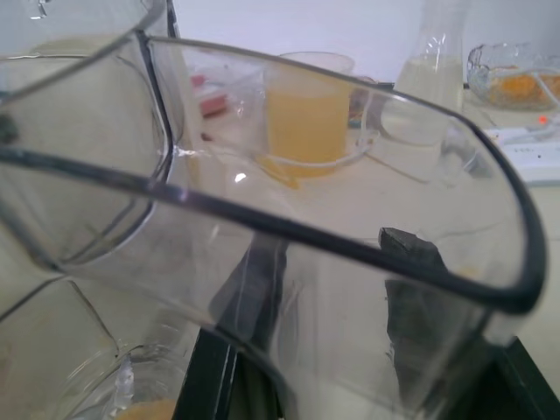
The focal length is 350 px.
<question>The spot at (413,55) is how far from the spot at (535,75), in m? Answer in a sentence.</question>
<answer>The 3D distance between the spot at (535,75) and the spot at (413,55) comes to 0.246 metres.</answer>
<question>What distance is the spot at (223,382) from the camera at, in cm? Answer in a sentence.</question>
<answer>From where the picture was taken, the spot at (223,382) is about 5.7 centimetres away.</answer>
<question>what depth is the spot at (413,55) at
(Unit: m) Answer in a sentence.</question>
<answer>The spot at (413,55) sits 0.382 metres from the camera.</answer>
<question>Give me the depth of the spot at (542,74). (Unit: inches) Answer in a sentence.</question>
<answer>Along the camera's viewing axis, the spot at (542,74) is 19.4 inches out.</answer>
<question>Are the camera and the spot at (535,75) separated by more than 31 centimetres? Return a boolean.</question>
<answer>True</answer>
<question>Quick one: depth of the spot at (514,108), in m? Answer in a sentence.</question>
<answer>Along the camera's viewing axis, the spot at (514,108) is 0.501 metres out.</answer>
